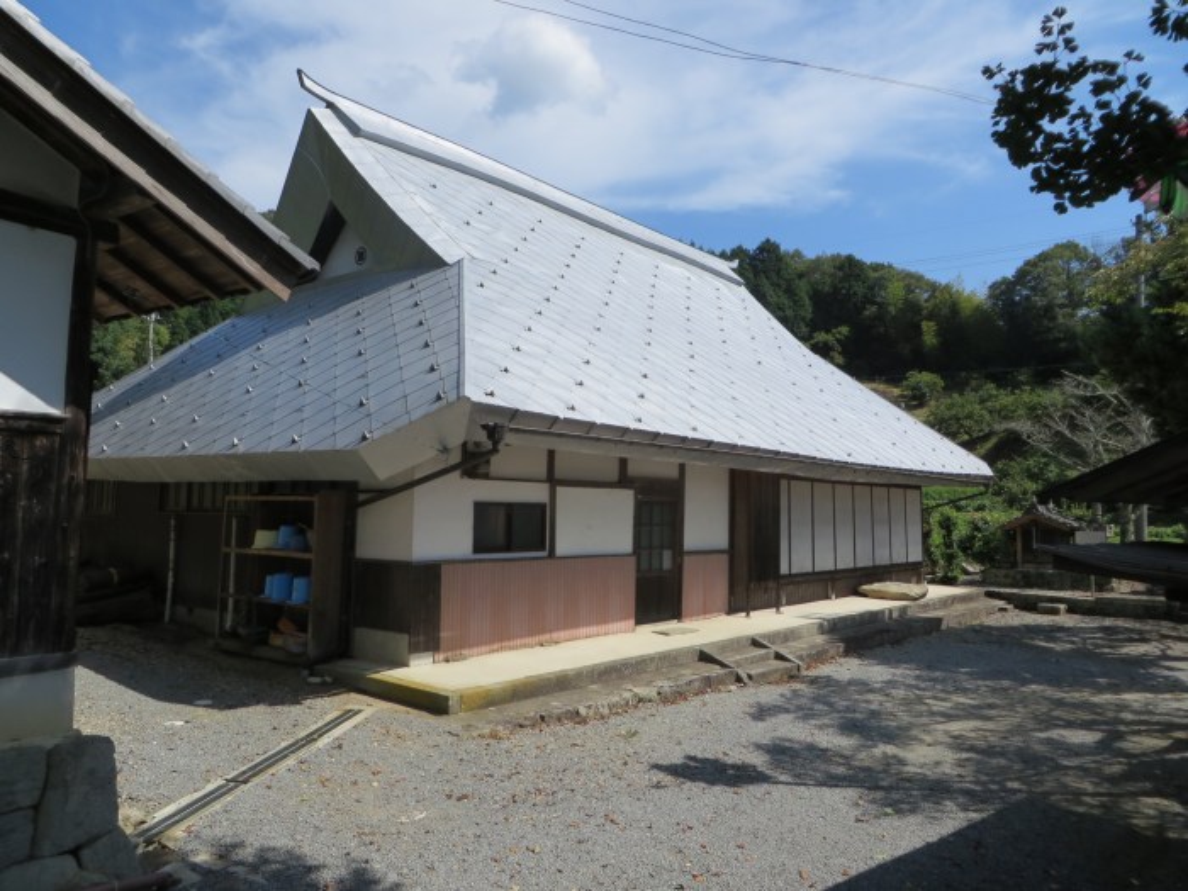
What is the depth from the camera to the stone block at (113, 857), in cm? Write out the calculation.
Edge pixels: (84, 874), (134, 844)
Actual span across the line of sight ≈ 25.0 cm
Span in pixels = √((134 - 84)² + (874 - 844)²) = 58 px
Focal length ≈ 810 px
Distance from the camera = focal length × actual span / span in pixels = 810 × 25.0 / 58 = 349.1 cm
